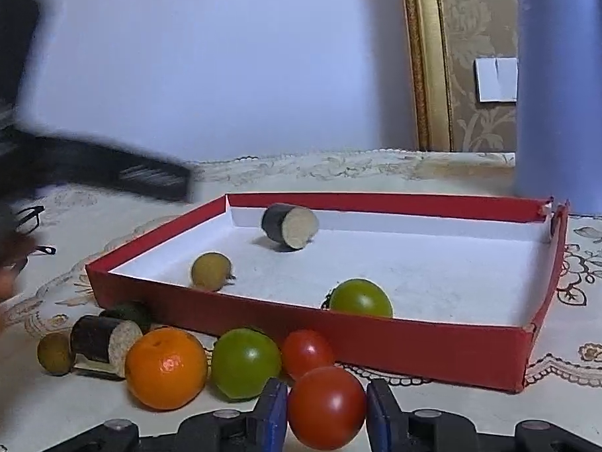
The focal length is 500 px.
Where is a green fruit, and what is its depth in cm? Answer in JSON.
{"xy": [245, 358], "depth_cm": 23.1}
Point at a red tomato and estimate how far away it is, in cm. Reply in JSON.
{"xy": [325, 403], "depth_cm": 12.9}
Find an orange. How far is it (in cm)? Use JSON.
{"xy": [167, 358], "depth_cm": 23.3}
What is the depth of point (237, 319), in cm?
28.0
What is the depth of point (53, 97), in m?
1.142
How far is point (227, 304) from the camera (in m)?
0.278
